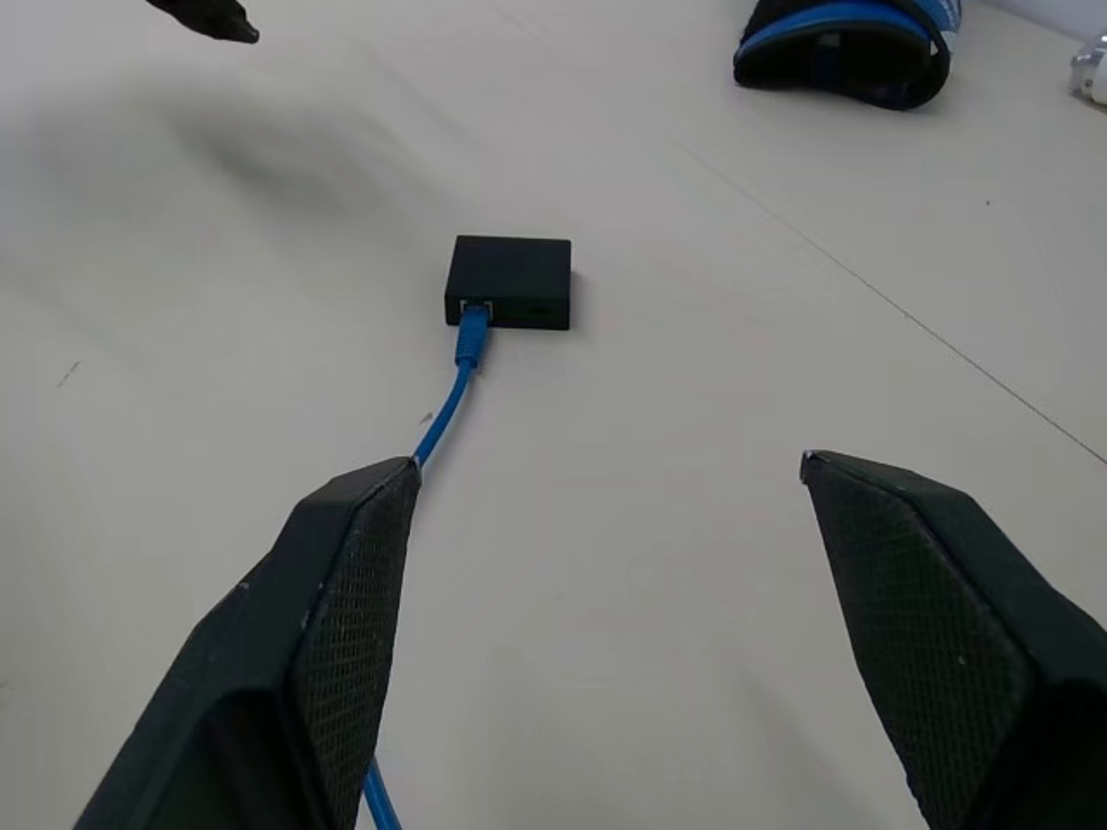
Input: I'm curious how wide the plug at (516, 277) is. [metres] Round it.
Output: About 0.05 metres, judging by the image.
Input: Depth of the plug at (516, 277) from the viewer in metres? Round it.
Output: It's roughly 0.29 metres from the lens.
